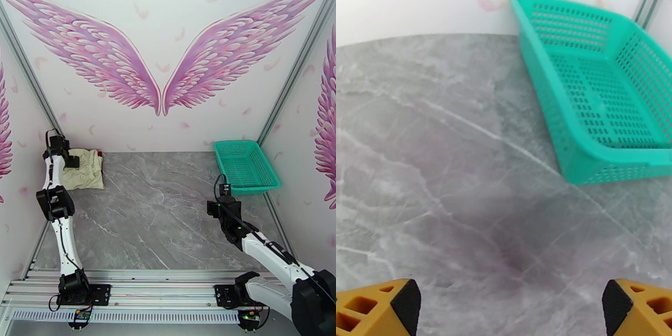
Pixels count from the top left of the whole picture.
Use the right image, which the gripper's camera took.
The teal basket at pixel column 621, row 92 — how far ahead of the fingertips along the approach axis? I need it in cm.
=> 35.7 cm
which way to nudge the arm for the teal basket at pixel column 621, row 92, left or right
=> right
